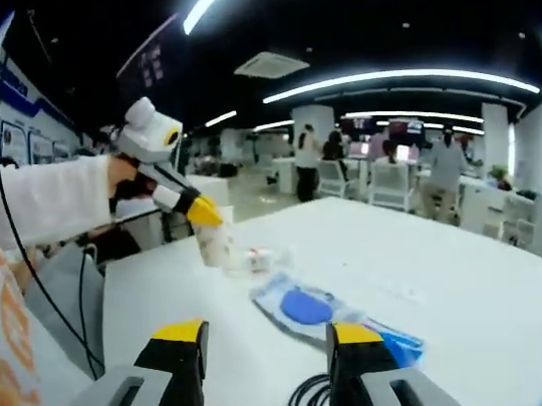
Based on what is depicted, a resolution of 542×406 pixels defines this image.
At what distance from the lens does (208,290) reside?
0.452 meters

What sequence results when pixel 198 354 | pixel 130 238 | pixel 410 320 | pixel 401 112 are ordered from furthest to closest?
pixel 401 112
pixel 130 238
pixel 410 320
pixel 198 354

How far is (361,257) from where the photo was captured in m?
0.555

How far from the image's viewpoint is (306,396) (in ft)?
0.635

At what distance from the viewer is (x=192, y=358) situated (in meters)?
0.061

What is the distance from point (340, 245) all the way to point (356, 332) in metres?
0.589

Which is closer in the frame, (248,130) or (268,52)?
(268,52)

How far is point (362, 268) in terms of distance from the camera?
500 mm

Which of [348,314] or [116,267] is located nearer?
[348,314]

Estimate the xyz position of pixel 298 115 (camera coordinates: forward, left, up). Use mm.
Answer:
(5118, -715, 2254)

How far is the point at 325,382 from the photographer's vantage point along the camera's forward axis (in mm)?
212

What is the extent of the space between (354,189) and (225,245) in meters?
3.186

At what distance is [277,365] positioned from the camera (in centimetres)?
25.3

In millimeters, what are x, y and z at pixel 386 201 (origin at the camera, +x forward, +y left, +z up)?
(2243, -1364, 36)

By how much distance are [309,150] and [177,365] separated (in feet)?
11.540

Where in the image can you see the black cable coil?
[312,405]

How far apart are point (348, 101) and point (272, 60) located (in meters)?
2.942

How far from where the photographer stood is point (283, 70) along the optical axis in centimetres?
301.5
